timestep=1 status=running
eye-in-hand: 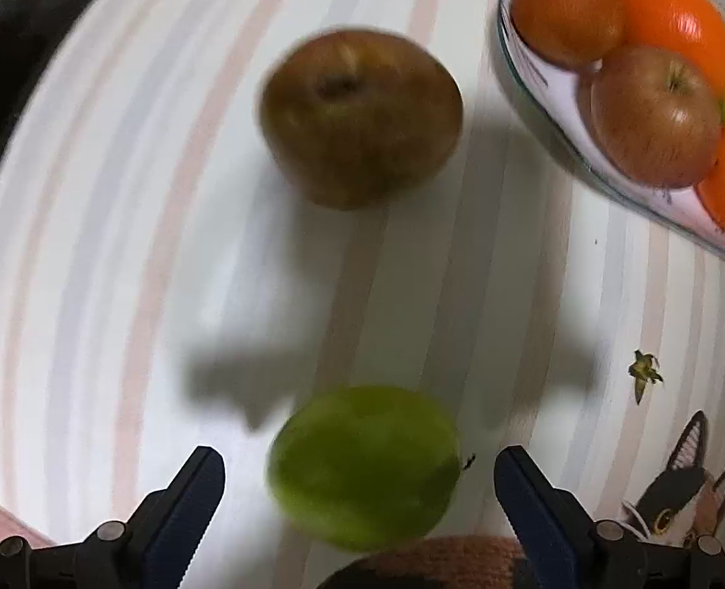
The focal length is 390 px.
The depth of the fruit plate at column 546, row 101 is 13.4 cm.
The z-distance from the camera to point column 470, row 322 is 14.4 cm.
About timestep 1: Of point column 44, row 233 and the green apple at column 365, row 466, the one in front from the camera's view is the green apple at column 365, row 466.
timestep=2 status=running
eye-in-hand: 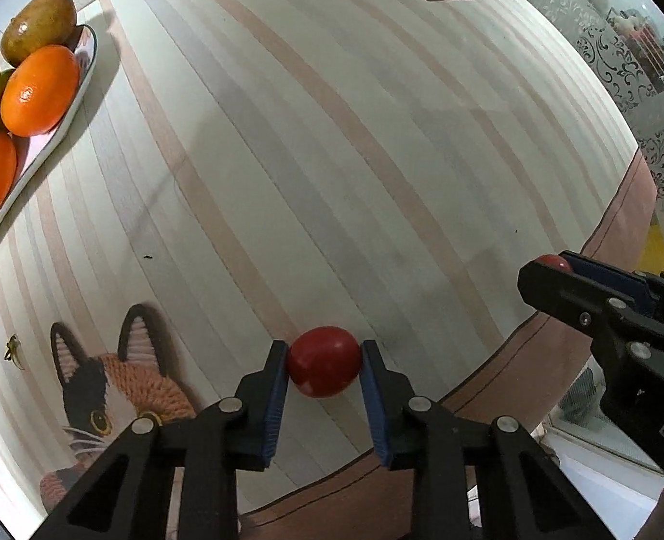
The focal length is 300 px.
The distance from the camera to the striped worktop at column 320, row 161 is 14.6 cm.
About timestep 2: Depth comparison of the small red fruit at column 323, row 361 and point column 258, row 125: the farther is point column 258, row 125.
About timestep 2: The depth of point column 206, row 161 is 13.8 cm.
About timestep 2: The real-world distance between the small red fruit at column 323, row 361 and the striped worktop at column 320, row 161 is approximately 9.9 cm.
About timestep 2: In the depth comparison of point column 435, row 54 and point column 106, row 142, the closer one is point column 106, row 142.
